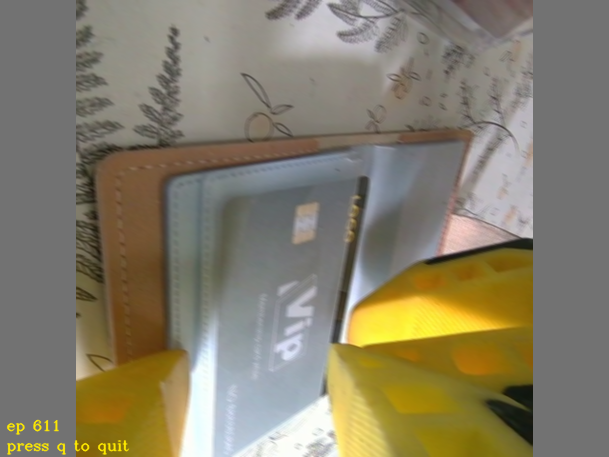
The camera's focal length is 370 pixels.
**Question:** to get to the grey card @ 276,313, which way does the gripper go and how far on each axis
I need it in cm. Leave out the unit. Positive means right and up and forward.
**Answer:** [0.6, 0.1, 1.9]

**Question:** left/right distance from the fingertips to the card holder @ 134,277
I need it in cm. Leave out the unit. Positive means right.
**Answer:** -2.7

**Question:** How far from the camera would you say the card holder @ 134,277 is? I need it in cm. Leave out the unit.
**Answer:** 8.0

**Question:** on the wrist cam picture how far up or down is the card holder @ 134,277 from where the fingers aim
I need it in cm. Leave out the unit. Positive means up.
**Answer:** 2.7

